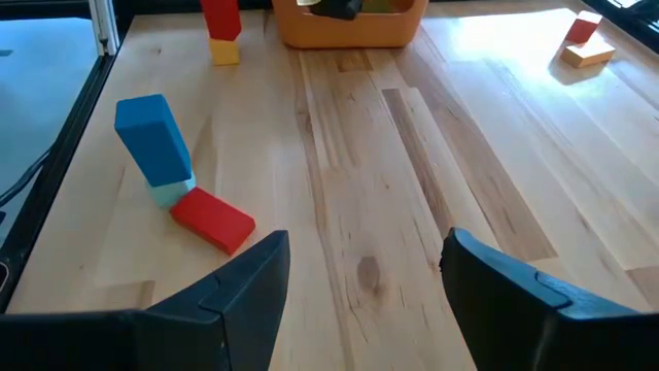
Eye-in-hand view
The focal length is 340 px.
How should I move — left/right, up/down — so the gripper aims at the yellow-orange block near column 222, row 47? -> 0.146m left; 0.070m up.
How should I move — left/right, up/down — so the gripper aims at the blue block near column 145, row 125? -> 0.133m left; 0.017m up.
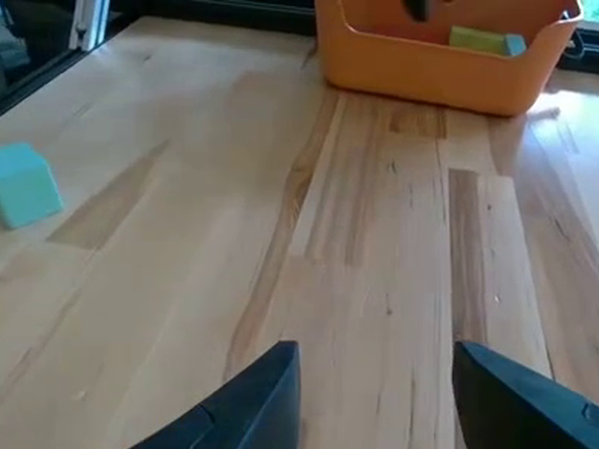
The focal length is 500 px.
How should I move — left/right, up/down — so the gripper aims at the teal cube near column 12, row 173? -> 0.173m left; 0.017m up.
